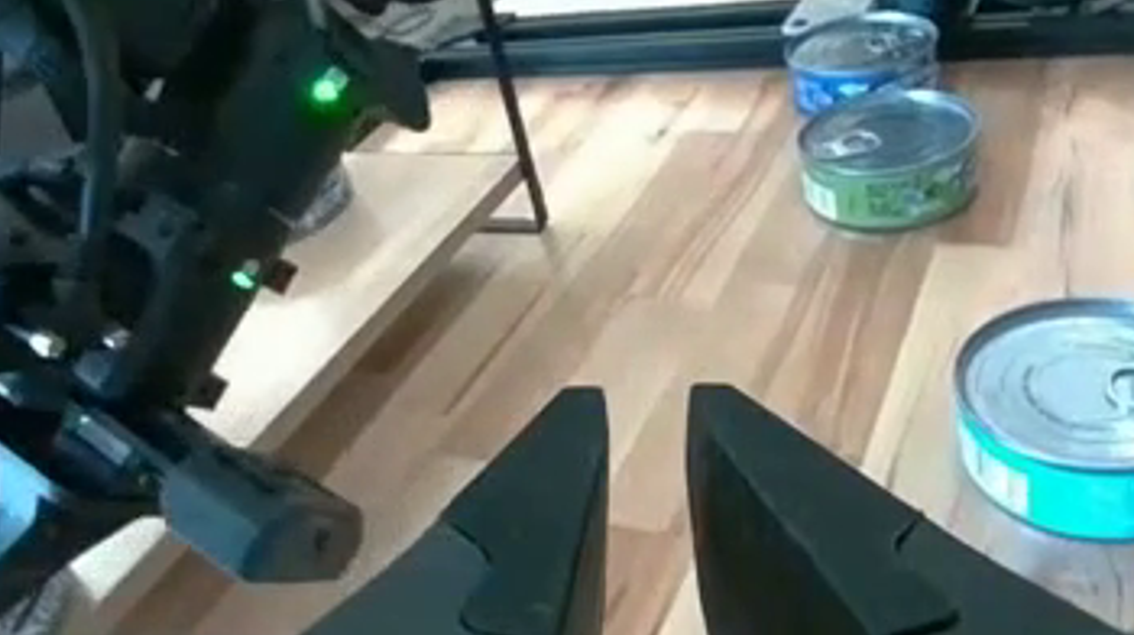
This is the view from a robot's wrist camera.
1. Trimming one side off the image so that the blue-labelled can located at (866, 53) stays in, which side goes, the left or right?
left
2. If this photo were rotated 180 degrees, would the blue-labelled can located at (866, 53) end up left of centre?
yes
